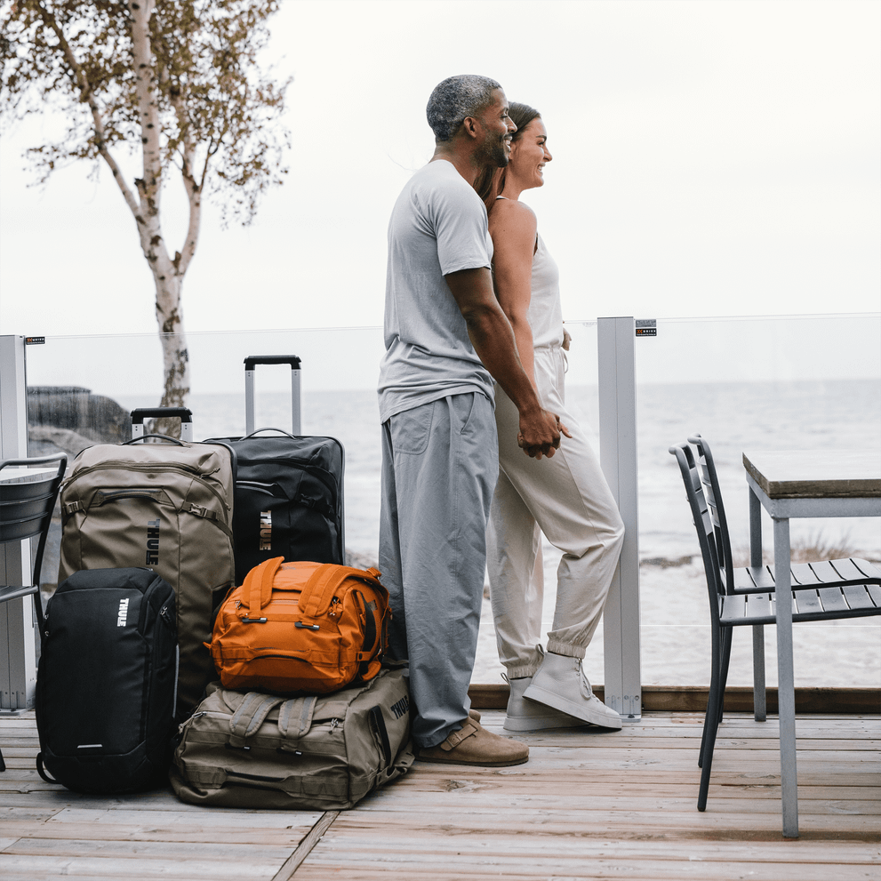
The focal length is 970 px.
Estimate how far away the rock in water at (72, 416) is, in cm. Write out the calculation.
Edges: (27, 421), (130, 421)
Real span ~ 33.0 cm
Span in the image = 130 - 27 = 103 px
Distance = focal length * real span / span in the image = 970 * 33.0 / 103 = 310.8 cm
